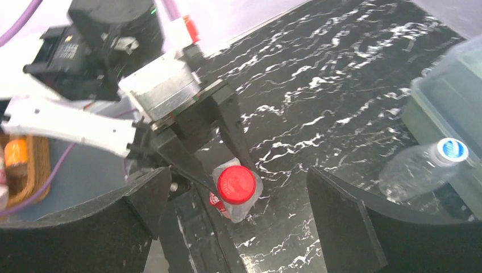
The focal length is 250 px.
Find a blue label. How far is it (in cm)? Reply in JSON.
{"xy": [452, 148], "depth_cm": 29.6}
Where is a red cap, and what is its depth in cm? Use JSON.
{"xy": [236, 182], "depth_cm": 19.7}
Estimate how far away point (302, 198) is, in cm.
51.4
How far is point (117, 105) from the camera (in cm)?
73.2
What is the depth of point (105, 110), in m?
0.73
